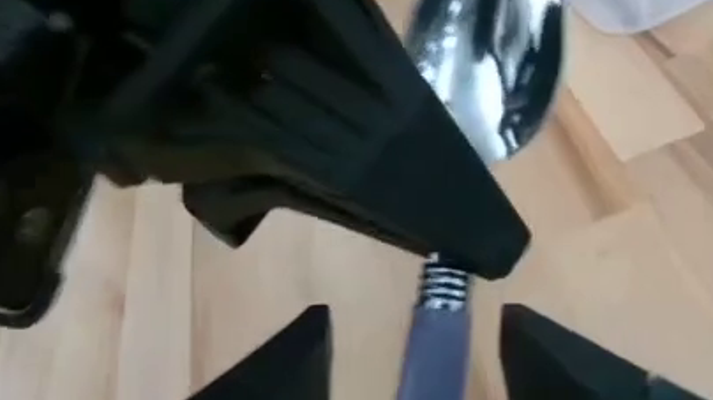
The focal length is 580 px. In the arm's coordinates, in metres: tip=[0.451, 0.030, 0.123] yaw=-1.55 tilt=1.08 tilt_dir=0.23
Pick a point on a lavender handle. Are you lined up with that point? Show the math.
Lavender handle: pixel (426, 383)
Spot straight below the gripper: (436, 339)
Error right in the picture ≈ -0.003 m
Error up in the picture ≈ -0.009 m
Picture right, in the arm's axes = (cos(yaw), sin(yaw)) = (cos(-1.55), sin(-1.55)) = (0.021, -1.000)
Picture up, in the arm's axes = (-sin(yaw), cos(yaw)) = (1.000, 0.021)
Move = error right × picture right + error up × picture up = -0.003 × (0.021, -1.000) + (-0.009) × (1.000, 0.021) = (-0.009, 0.003) m
Goal = tip + move = (0.451, 0.030) + (-0.009, 0.003) = (0.442, 0.033) m
Distance to move = √((-0.009)² + 0.003²) = 0.009 m
Lined up (within 0.02 m)? 0.009 < 0.02, so yes
